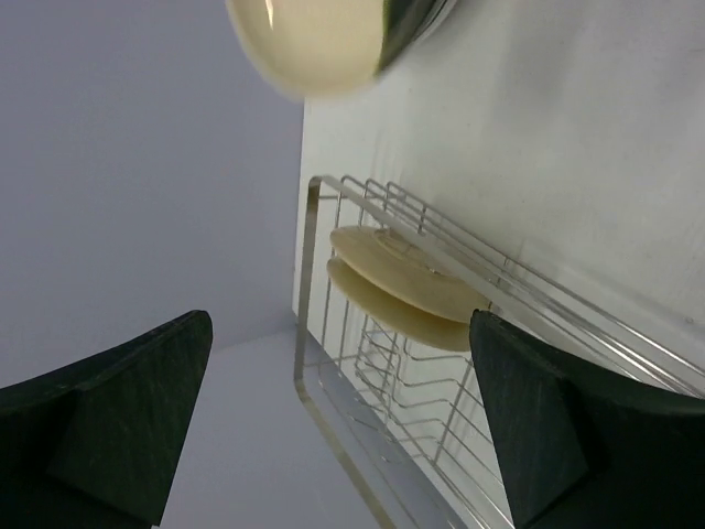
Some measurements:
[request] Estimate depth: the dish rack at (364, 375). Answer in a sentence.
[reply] In this image, the depth of the dish rack at (364, 375) is roughly 61.8 centimetres.
